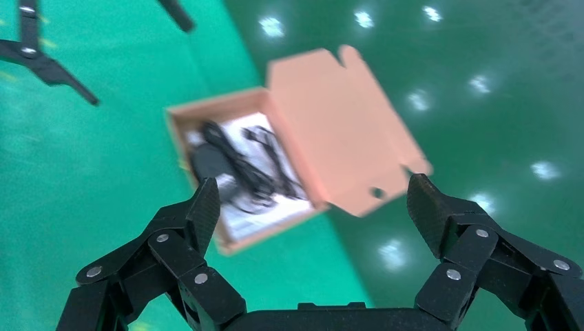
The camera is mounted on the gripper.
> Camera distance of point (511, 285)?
9.5 cm.
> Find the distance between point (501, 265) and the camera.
9.5 cm.
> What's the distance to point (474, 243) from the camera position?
9.5 cm.
